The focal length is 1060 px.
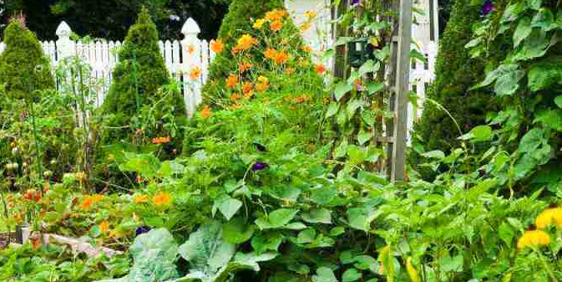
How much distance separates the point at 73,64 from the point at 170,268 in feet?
9.57

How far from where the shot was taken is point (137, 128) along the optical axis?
680cm

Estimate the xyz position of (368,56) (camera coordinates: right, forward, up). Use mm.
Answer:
(421, 5096, 404)

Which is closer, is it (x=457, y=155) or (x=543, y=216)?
(x=543, y=216)

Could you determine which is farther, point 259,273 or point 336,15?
point 336,15

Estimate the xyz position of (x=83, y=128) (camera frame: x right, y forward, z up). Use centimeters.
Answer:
(-114, 611, 7)

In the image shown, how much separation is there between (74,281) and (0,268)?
62cm

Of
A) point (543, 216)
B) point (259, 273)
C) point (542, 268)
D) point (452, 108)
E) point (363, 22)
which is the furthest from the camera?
point (452, 108)

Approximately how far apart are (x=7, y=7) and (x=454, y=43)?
1882 cm

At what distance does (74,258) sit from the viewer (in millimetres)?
4410

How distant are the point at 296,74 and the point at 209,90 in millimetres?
2640

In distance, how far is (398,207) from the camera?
335 cm

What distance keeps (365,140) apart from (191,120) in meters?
2.45

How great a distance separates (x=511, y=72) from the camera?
4.02m

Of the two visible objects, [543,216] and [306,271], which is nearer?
[543,216]

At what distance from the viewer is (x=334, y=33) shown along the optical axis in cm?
542

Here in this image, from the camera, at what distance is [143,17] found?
1039 centimetres

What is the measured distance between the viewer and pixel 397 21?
16.1ft

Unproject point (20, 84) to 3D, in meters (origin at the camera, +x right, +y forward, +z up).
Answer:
(-2.73, 11.11, 0.59)

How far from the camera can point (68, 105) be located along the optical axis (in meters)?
6.64

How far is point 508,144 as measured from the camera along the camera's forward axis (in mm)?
4114

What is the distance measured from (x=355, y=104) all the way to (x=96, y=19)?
20.1m

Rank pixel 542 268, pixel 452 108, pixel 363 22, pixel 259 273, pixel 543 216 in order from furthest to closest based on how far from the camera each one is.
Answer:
1. pixel 452 108
2. pixel 363 22
3. pixel 259 273
4. pixel 542 268
5. pixel 543 216
